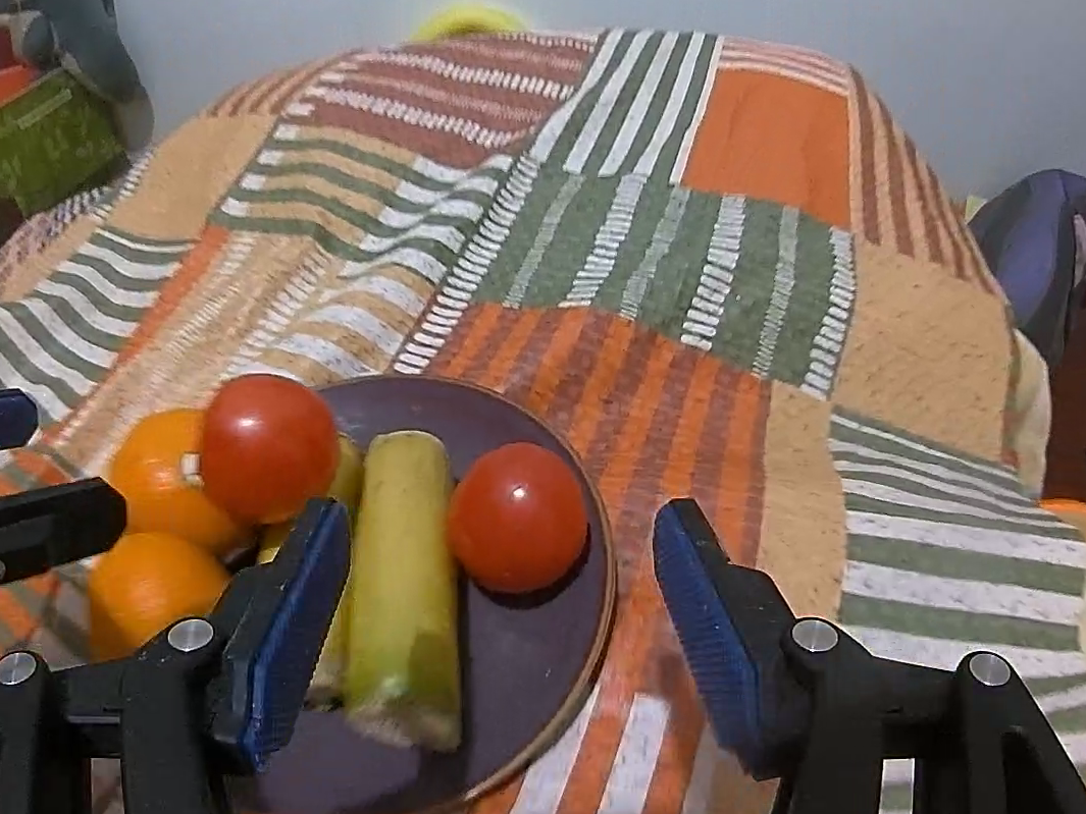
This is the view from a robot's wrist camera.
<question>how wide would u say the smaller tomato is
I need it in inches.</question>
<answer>1.8 inches</answer>
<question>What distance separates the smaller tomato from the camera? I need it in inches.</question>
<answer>7.5 inches</answer>
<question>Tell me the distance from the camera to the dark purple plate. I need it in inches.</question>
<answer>6.9 inches</answer>
